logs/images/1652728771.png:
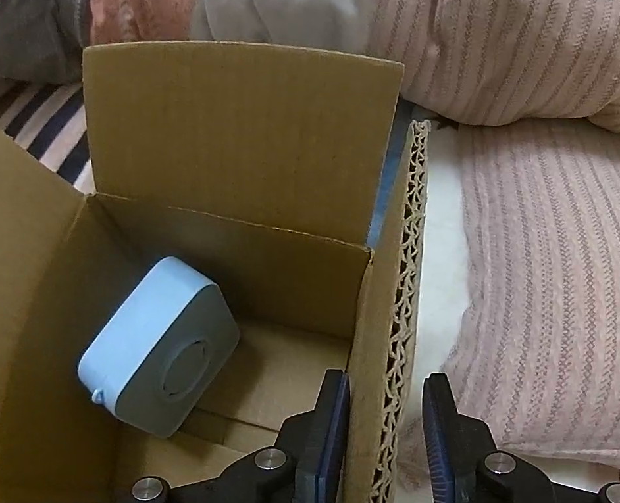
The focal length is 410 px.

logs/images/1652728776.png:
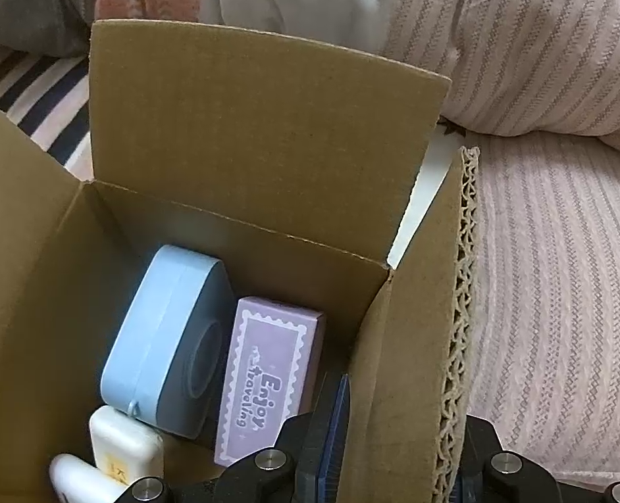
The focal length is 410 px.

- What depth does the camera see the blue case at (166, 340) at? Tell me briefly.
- Approximately 15.3 cm.
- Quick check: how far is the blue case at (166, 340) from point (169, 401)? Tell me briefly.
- Straight line: 2.5 cm.
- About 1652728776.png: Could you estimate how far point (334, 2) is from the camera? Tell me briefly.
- Looks like 22.2 cm.
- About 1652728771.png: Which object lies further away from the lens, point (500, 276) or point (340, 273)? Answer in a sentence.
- I think point (500, 276).
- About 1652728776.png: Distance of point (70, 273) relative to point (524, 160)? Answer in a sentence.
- It's about 29.7 cm.
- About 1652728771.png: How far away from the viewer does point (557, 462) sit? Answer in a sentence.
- Its depth is about 18.0 cm.
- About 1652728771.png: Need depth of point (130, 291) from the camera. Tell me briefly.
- 20.2 cm.
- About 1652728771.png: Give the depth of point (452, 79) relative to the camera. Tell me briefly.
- Around 26.0 cm.
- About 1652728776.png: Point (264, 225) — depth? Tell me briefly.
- 15.9 cm or so.
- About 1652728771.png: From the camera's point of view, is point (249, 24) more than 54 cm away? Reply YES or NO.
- NO
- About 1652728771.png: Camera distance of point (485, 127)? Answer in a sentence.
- I'd estimate 30.7 cm.
